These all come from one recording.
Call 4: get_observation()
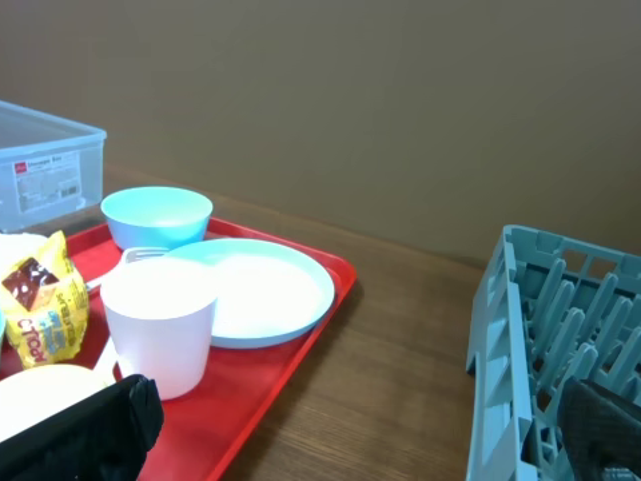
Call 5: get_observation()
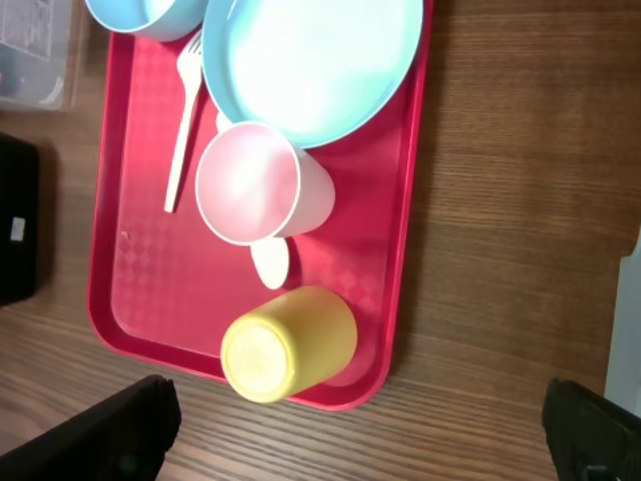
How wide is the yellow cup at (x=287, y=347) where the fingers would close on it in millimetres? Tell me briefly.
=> My estimate is 62 mm.
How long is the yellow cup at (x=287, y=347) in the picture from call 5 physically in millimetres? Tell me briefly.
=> Looks like 100 mm.
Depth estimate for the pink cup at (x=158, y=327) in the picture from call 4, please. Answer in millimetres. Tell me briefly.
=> Close to 272 mm.
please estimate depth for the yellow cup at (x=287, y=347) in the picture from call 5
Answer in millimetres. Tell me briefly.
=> 261 mm.
